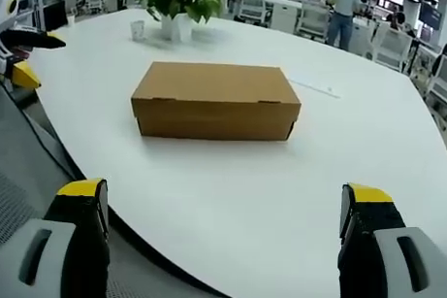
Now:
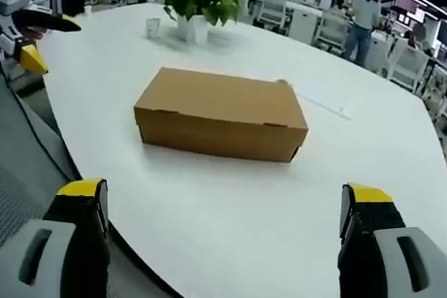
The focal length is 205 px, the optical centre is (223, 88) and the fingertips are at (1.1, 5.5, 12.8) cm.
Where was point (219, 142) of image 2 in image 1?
[216, 125]
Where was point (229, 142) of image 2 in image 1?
[225, 124]
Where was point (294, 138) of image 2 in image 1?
[288, 113]
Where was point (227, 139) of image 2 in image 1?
[223, 121]
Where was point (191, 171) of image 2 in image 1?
[190, 156]
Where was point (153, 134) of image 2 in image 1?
[151, 125]
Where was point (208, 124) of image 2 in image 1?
[204, 107]
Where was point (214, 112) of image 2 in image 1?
[209, 95]
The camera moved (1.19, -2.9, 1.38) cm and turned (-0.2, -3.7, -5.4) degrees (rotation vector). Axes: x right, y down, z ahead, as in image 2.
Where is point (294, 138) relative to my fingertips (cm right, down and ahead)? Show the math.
Same point in image 1: (288, 113)
Lens distortion: too large to triangulate
Depth ≈ 32.9 cm
Right of the camera ≈ 12.1 cm
Down from the camera ≈ 8.5 cm
From the fingertips = (right, down, depth) − fingertips = (12.1, 8.5, 32.9) − (1.1, 5.5, 12.8) = (11.0, 3.0, 20.1) cm
Between the fingers? no
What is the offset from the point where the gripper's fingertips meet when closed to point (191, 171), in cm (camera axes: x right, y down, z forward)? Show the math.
Same point in image 1: (190, 156)
Lens distortion: too large to triangulate
Depth ≈ 32.9 cm
Right of the camera ≈ -5.5 cm
Down from the camera ≈ 14.1 cm
From the fingertips = (right, down, depth) − fingertips = (-5.5, 14.1, 32.9) − (1.1, 5.5, 12.8) = (-6.6, 8.6, 20.1) cm
Between the fingers? no
